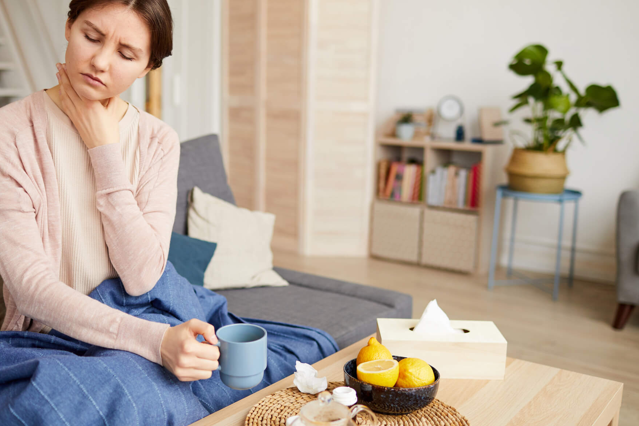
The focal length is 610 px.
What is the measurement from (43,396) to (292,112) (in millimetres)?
3388

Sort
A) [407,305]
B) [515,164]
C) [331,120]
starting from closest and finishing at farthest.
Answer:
1. [407,305]
2. [515,164]
3. [331,120]

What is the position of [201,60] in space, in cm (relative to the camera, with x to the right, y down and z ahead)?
(-89, -114, 454)

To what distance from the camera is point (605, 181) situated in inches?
148

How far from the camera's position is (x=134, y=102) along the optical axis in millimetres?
4899

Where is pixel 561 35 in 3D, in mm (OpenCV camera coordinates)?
(1481, -1086, 3793)

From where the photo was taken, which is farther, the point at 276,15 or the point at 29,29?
the point at 29,29

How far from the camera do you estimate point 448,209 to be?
4.07 metres

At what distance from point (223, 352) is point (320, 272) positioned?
9.27ft

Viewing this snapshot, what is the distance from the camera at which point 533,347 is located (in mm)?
2718

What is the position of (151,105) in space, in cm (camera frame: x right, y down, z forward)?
(-183, -117, 654)

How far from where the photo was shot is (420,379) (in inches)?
44.2

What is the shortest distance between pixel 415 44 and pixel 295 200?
1.38 m

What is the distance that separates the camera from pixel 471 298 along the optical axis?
3.42 metres

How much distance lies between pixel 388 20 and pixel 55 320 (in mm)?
3807

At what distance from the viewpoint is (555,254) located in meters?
3.96

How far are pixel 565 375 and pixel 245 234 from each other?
3.75 feet

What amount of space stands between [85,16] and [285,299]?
1133 mm

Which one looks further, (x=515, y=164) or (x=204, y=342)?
(x=515, y=164)

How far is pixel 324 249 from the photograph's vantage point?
14.0 feet

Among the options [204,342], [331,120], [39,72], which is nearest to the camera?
[204,342]

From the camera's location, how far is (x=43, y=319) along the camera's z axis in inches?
43.7
